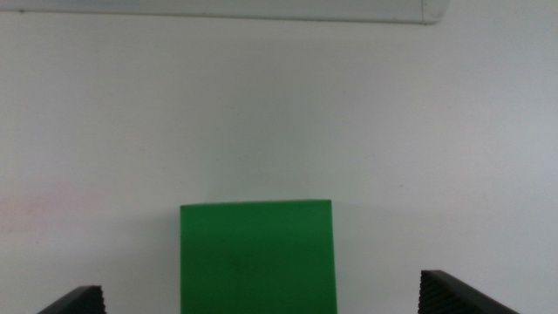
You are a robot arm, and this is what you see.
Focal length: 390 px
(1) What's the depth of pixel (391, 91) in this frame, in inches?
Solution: 6.8 inches
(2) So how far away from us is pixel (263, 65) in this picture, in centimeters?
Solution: 17.3 centimeters
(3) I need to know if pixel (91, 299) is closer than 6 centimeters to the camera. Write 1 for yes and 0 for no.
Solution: 0
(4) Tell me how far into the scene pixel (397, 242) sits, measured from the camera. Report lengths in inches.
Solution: 6.7 inches
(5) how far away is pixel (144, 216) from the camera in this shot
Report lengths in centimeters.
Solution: 17.0 centimeters
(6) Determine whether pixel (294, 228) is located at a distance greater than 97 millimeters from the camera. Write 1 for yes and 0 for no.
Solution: 1
